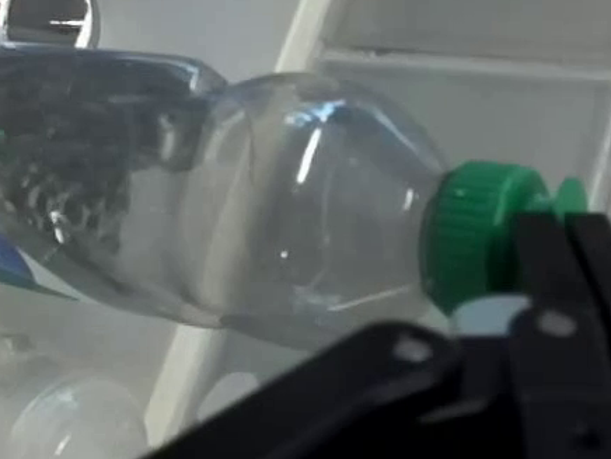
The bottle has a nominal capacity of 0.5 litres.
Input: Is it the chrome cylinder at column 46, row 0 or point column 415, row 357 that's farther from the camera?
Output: the chrome cylinder at column 46, row 0
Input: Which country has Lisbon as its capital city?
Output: Lisbon is the capital city of Portugal.
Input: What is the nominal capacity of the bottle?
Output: The nominal capacity of the bottle is 0.5 litres.
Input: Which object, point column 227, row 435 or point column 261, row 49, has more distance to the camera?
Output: point column 261, row 49
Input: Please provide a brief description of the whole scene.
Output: A transparent plastic bottle with a green cap lies across the view, with black gripper parts close to the cap. Behind it are pale grey panels separated by whitish strips. A shiny metallic object is partly visible at the upper left, and a translucent rounded object is at the lower left.
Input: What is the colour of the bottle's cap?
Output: Green
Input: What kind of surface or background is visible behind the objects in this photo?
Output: The background consists of pale grey panels divided by whitish strips or ridges.
